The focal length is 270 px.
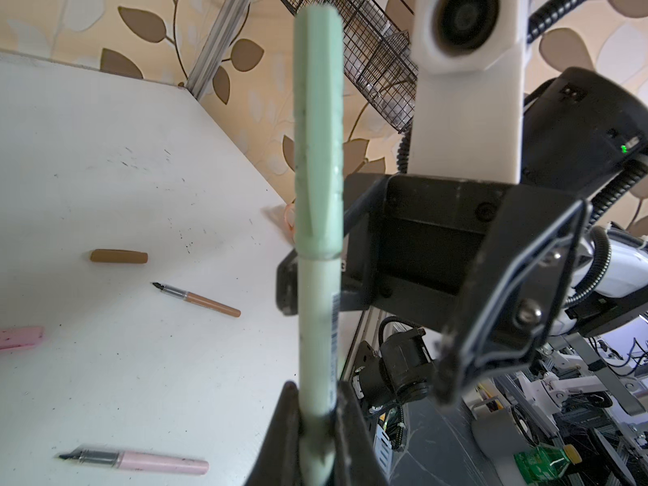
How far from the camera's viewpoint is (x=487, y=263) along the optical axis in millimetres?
73

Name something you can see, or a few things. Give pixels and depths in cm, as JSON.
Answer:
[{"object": "brown pen", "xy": [199, 300], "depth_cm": 36.5}, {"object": "green pen", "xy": [318, 336], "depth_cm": 6.9}, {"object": "brown cap", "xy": [120, 256], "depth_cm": 32.5}, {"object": "green cap", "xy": [317, 139], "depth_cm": 5.9}]

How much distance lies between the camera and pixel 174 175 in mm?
486

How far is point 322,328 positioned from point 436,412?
68.5 centimetres

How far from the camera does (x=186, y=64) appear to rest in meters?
0.689

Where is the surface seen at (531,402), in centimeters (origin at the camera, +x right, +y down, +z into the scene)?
(76.2, 54.7, 101.4)

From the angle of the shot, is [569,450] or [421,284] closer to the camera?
[421,284]

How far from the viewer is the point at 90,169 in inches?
14.79

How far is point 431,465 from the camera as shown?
498 mm

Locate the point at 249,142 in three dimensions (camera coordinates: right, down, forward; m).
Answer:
(-0.213, -0.268, 0.768)

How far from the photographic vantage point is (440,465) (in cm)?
51.6

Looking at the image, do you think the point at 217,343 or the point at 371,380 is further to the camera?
the point at 371,380

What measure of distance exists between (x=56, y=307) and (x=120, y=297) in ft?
0.179

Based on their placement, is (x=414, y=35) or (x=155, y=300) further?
(x=155, y=300)

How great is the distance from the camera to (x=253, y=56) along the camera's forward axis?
0.697 m

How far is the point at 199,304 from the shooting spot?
36.7 centimetres

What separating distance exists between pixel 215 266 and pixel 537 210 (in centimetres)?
42.0

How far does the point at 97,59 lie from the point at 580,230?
30.04 inches
